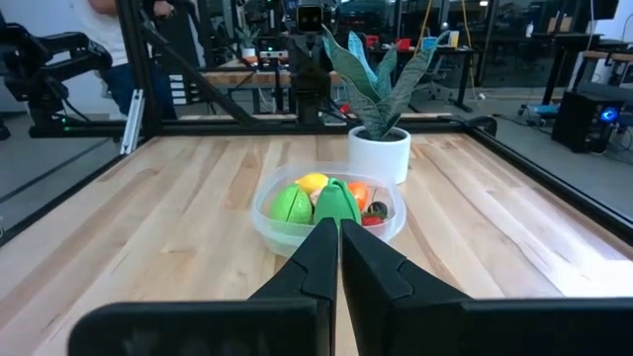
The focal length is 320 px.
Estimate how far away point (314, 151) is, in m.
0.638
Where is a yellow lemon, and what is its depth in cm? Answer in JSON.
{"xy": [313, 181], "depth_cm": 42.2}
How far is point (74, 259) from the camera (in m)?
0.347
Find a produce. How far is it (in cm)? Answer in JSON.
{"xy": [361, 188], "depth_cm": 41.9}
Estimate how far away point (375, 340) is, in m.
0.071
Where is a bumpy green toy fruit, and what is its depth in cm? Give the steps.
Position in the image: (337, 206)
Edge pixels: (316, 201), (356, 201)
Span in pixels = 356 - 316 = 40 px
Real span ≈ 3.8 cm
Depth = focal length · real span / span in pixels = 320 · 3.8 / 40 = 30.4 cm
